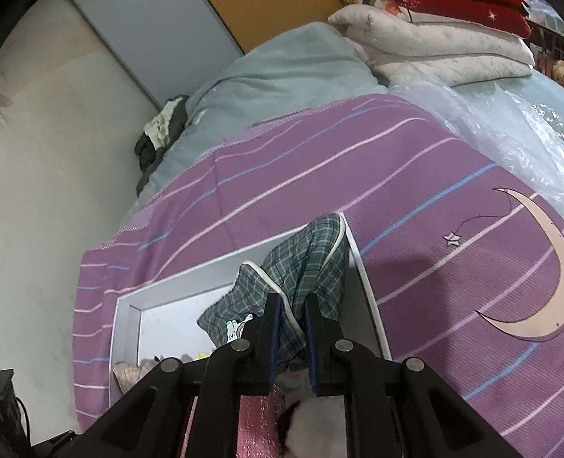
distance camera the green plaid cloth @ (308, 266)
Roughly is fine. 12 cm
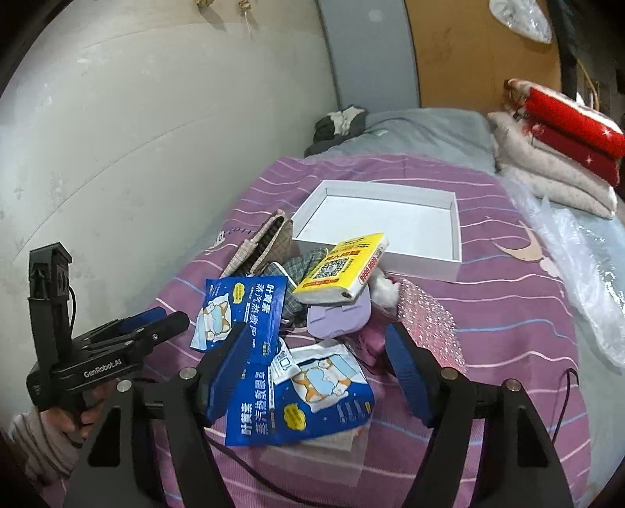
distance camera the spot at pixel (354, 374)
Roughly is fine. 20 cm
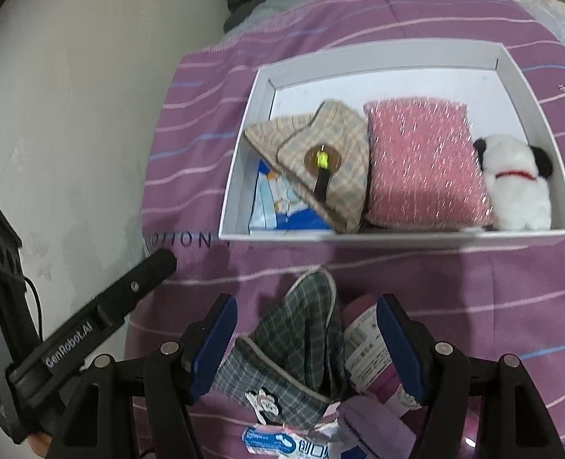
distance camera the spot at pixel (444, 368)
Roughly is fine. 6 cm
